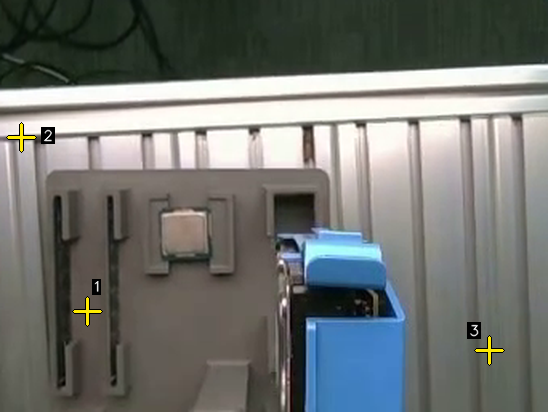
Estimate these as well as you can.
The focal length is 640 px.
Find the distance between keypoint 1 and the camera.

46.9cm

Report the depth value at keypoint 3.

48.0cm

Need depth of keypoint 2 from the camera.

47.9cm

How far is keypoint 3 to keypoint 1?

30.6cm

